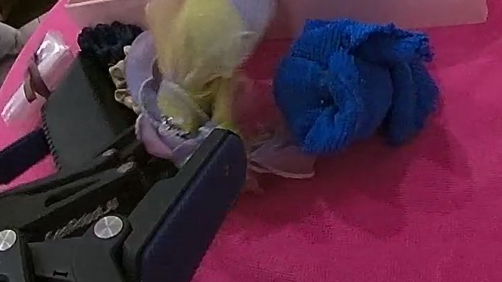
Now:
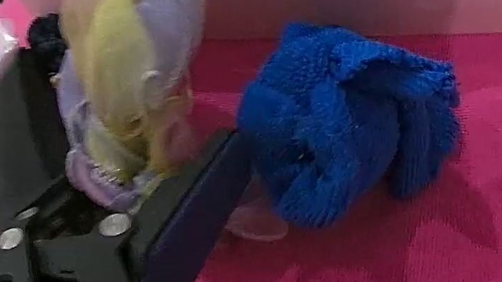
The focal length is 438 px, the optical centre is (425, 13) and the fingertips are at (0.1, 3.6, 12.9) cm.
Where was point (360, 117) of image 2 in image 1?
[364, 74]
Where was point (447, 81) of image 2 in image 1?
[423, 41]
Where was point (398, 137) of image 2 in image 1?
[392, 94]
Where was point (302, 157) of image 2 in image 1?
[323, 101]
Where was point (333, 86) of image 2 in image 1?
[345, 53]
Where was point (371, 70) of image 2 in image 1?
[371, 41]
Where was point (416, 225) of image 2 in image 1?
[407, 163]
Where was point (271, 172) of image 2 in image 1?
[298, 121]
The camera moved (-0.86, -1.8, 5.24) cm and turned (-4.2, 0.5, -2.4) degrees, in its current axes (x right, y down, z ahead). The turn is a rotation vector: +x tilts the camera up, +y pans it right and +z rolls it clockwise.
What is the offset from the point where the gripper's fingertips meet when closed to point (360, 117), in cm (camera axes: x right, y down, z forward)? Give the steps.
In image 1: (364, 74)
Lens distortion: small
With the camera's turn undone = (364, 74) rotated by (4.2, -0.5, 2.4) degrees = (359, 39)
Disparity in y = 39 - 117 = -78 px
Pixels from centre = 39 - 13 = 26 px
Depth = (focal length * move down - pixels from centre * move ahead) / disparity = (438 * (-1.8) - 26 * 5.24) / (-78) = (-788.4 - 136.24) / (-78) = -924.64 / (-78) = 11.9 cm
Right of the camera = (x - centre x) * depth / focal length = (360 - 425) * 11.9 / 438 = -1.8 cm
Down from the camera = (y - centre y) * depth / focal length = (117 - 13) * 11.9 / 438 = 2.8 cm
From the fingertips = (right, down, depth) - fingertips = (-1.8, 2.8, 11.9) - (0.1, 3.6, 12.9) = (-1.9, -0.8, -1.0) cm
Is that point where the fingertips would close? maybe
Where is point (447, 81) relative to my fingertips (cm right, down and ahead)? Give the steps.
In image 1: (423, 41)
Lens distortion: small
With the camera's turn undone = (423, 41) rotated by (4.2, -0.5, 2.4) degrees = (419, 9)
Disparity in y = 9 - 81 = -72 px
Pixels from centre = 9 - 13 = -4 px
Depth = (focal length * move down - pixels from centre * move ahead) / disparity = (438 * (-1.8) - (-4) * 5.24) / (-72) = (-788.4 - (-20.96)) / (-72) = -767.44 / (-72) = 10.7 cm
Right of the camera = (x - centre x) * depth / focal length = (447 - 425) * 10.7 / 438 = 0.5 cm
Down from the camera = (y - centre y) * depth / focal length = (81 - 13) * 10.7 / 438 = 1.7 cm
From the fingertips = (right, down, depth) - fingertips = (0.5, 1.7, 10.7) - (0.1, 3.6, 12.9) = (0.4, -1.9, -2.2) cm
Is that point where the fingertips would close? no
